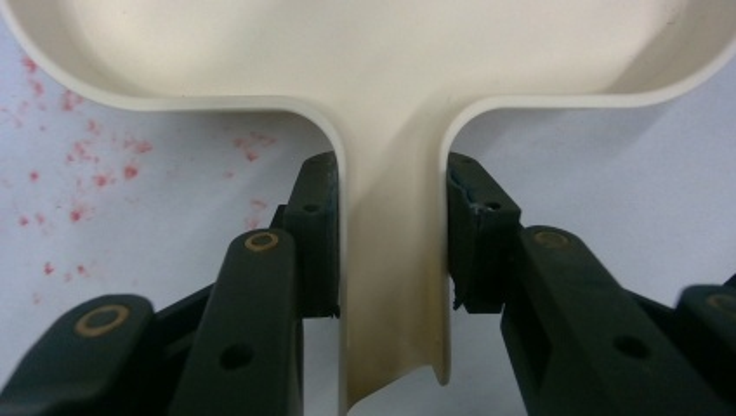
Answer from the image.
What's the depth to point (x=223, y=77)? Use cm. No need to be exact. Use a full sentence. The z-distance from the camera to point (x=223, y=77) is 10 centimeters.
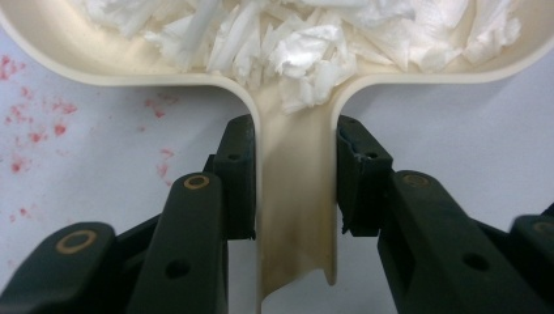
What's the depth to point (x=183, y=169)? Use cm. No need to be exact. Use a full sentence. The z-distance from the camera to point (x=183, y=169) is 11 centimeters.
